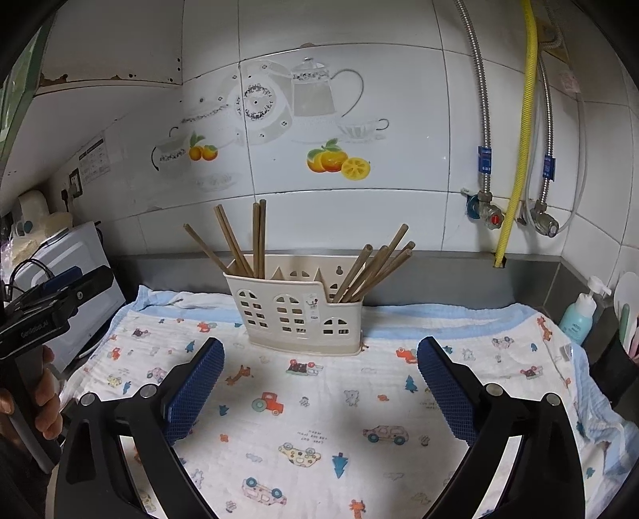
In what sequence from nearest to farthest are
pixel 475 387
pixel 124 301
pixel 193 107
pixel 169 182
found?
pixel 475 387 → pixel 193 107 → pixel 169 182 → pixel 124 301

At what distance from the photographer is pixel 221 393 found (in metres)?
0.314

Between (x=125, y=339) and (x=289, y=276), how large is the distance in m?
0.411

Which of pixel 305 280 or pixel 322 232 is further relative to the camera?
pixel 322 232

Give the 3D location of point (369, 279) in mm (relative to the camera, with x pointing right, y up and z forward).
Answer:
(54, -8, 260)

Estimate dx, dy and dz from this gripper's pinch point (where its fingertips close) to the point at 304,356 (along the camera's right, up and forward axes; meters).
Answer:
(-0.023, -0.098, 0.245)

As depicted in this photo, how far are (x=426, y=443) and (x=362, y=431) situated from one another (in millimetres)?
85

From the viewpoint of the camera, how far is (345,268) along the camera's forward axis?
353 millimetres

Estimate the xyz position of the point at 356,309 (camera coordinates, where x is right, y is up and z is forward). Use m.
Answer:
(0.050, -0.050, 0.322)

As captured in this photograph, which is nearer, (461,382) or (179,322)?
(461,382)

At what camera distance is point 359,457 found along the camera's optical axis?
226 millimetres

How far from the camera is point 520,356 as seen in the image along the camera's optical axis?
11.69 inches

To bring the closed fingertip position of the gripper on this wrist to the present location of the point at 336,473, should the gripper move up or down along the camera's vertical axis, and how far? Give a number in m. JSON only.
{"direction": "down", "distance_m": 0.193}

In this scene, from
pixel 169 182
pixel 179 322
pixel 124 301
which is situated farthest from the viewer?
pixel 124 301

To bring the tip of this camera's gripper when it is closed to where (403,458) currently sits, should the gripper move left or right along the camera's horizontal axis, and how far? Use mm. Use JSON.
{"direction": "right", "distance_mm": 98}

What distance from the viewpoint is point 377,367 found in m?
0.343

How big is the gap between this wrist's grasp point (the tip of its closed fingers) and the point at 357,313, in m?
0.207

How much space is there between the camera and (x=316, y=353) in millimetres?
375

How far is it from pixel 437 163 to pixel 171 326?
0.592 metres

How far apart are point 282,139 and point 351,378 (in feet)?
1.261

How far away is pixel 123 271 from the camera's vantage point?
1.758 feet

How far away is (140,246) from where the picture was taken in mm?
515

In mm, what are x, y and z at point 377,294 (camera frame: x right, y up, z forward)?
(110, -42, 448)

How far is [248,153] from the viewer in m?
0.373

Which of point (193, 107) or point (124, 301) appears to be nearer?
point (193, 107)

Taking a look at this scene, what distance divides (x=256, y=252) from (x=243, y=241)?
0.190 meters

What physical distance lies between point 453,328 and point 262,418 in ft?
1.149
